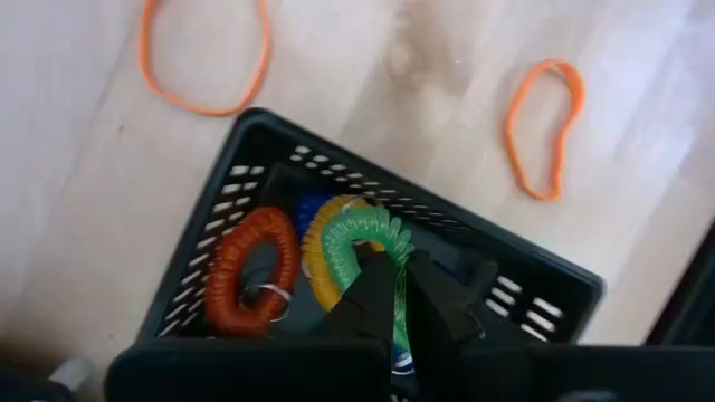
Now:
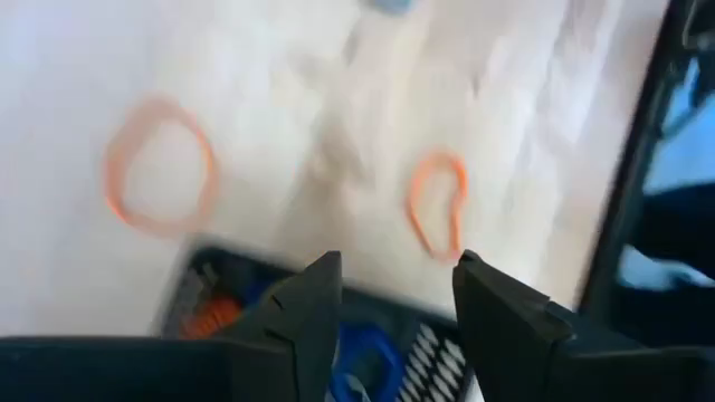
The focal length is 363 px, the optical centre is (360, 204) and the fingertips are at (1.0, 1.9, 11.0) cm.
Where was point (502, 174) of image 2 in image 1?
[627, 98]
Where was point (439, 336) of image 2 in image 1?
[524, 287]
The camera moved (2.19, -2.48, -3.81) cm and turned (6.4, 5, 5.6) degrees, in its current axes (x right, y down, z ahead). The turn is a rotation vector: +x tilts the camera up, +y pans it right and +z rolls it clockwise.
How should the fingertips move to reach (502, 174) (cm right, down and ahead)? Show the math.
Same point in image 1: (627, 98)
Lens distortion: small
Without the rotation = (627, 98) rotated by (-6.4, -5, -5.6) degrees = (566, 124)
Disparity in x = 566 - 502 = 64 px
Pixels from centre = 566 - 360 = 206 px
Depth = (focal length * move right - pixels from centre * move ahead) / disparity = (363 * 2.19 - 206 * (-3.81)) / 64 = (794.97 - (-784.86)) / 64 = 1579.83 / 64 = 24.7 cm
Right of the camera = (x - centre x) * depth / focal length = (502 - 360) * 24.7 / 363 = 9.7 cm
Down from the camera = (y - centre y) * depth / focal length = (174 - 204) * 24.7 / 363 = -2.0 cm
Offset = (right, down, depth) - fingertips = (9.7, -2.0, 24.7) - (1.0, 1.9, 11.0) = (8.7, -3.9, 13.7) cm
Would the fingertips close on that exact spot? no
